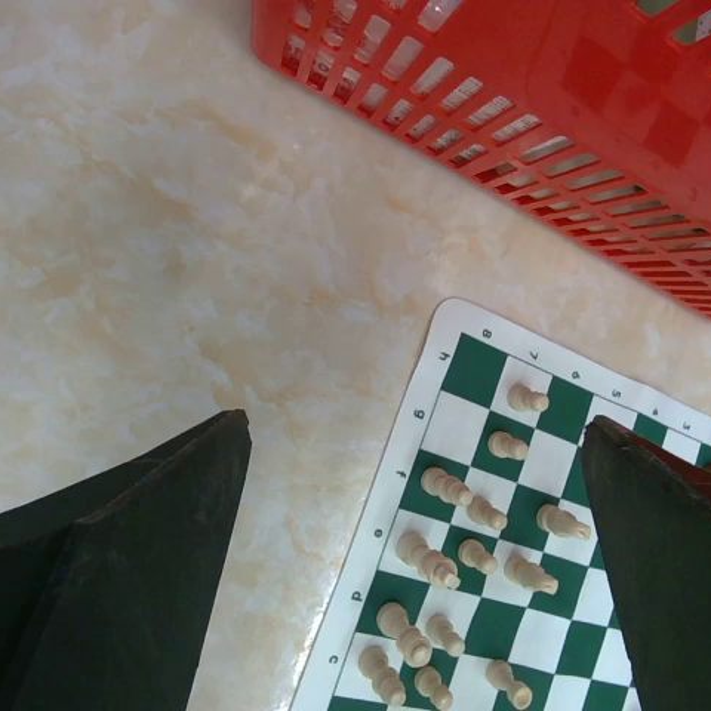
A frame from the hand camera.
Input: Would you need to slide right to line up with the board @ <559, 640>? Return a boolean.
Output: True
Input: Current distance from fingertips to the cream turned chessmen @ <415, 551> (inches)? Digits only.
Output: 7.9
Input: In the approach direction, what's the distance between the fingertips and the board @ <559, 640> (inches)? Digits only.
Output: 0.9
